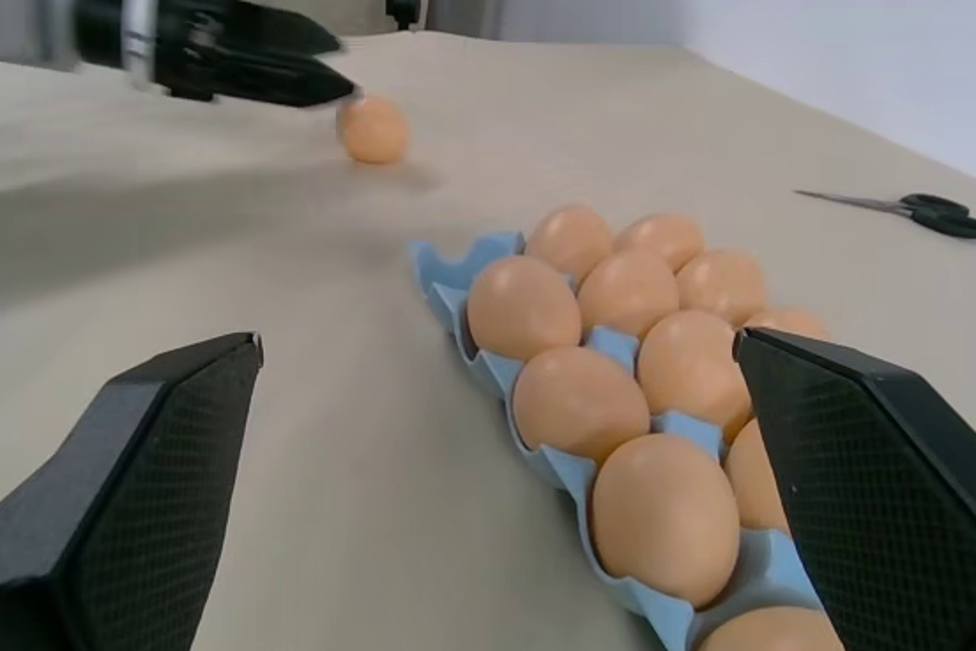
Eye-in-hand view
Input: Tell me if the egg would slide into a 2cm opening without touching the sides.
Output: No.
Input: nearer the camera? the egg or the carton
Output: The carton.
